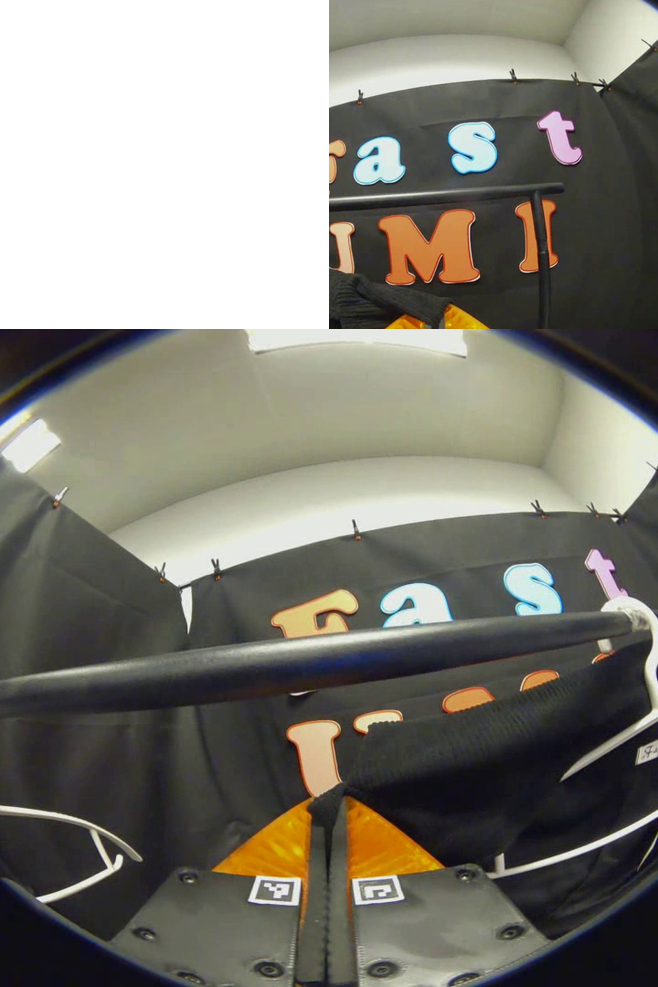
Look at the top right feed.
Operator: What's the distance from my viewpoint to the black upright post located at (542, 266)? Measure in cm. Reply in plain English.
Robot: That's 30.6 cm.
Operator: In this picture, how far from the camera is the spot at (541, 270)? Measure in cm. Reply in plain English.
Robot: The camera is 30.5 cm from the spot at (541, 270).
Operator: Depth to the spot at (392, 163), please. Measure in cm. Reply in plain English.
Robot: It's roughly 89.7 cm from the lens.
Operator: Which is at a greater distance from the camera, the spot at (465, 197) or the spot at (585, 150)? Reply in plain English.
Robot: My answer is the spot at (585, 150).
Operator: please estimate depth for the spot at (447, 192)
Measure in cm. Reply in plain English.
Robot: Looks like 27.7 cm.
